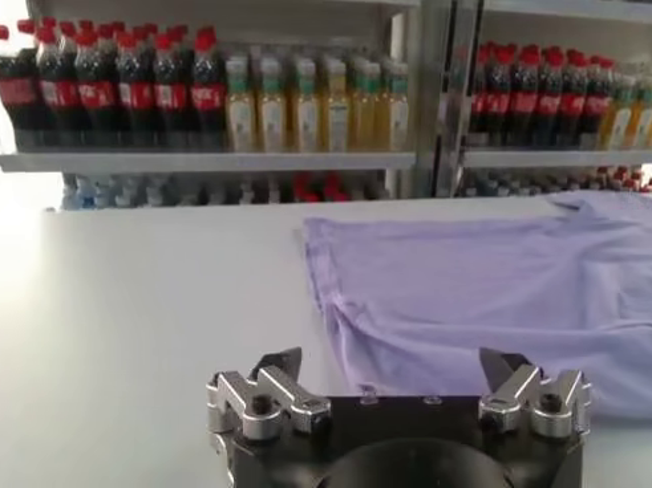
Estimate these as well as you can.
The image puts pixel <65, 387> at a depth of 26.1 cm.
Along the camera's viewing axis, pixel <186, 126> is 97.7 cm out.
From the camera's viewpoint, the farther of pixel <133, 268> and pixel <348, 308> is pixel <133, 268>.
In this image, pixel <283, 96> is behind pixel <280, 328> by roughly 67.1 cm.
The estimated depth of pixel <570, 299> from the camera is 34.7 cm.
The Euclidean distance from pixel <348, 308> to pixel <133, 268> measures 19.0 cm.
